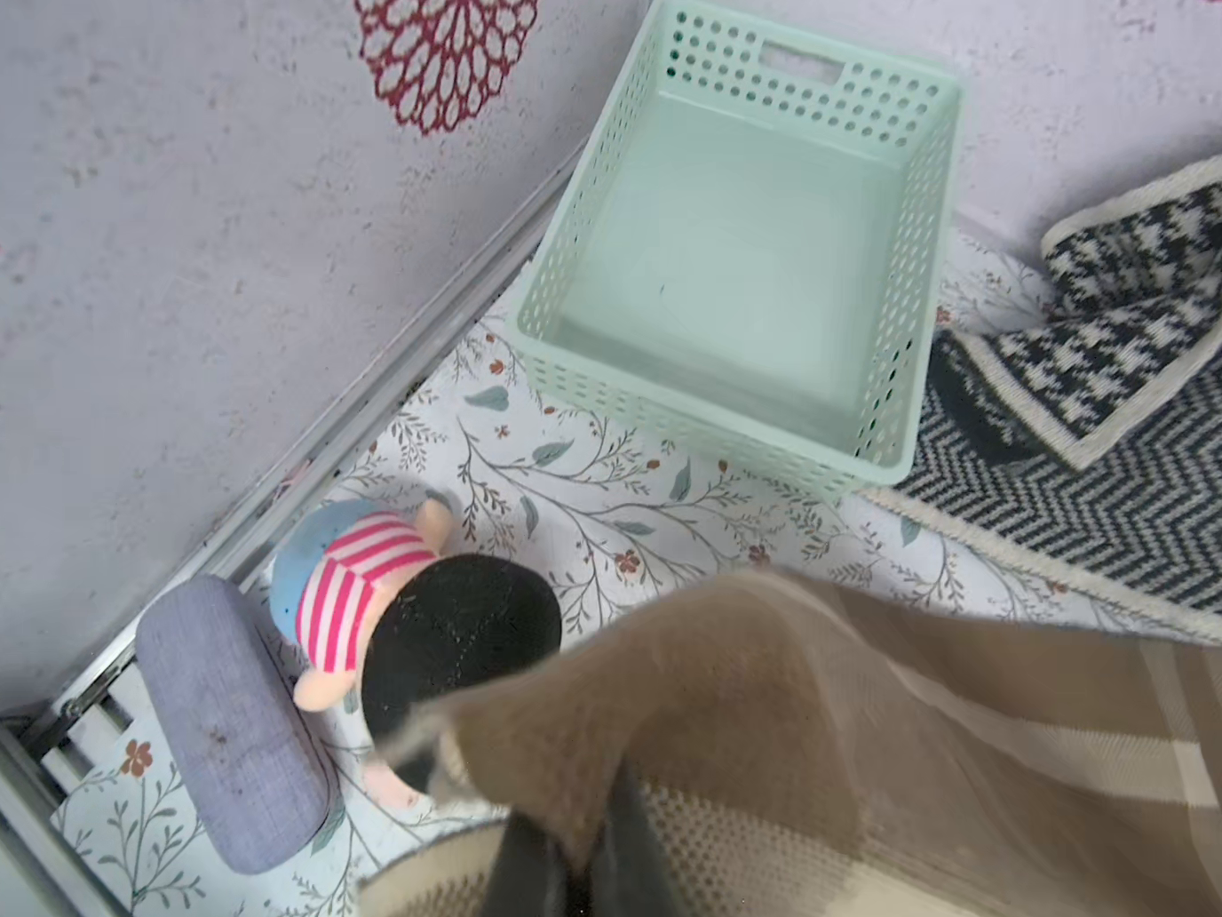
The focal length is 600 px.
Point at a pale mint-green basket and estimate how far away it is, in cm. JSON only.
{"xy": [709, 424], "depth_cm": 36.2}
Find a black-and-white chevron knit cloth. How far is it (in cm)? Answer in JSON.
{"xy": [1162, 424], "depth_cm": 37.2}
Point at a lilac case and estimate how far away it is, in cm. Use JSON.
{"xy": [229, 728], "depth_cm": 32.8}
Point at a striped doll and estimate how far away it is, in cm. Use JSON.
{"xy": [369, 590], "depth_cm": 32.1}
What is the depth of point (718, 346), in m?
0.464
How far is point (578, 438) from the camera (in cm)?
43.4
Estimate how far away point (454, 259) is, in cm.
51.7
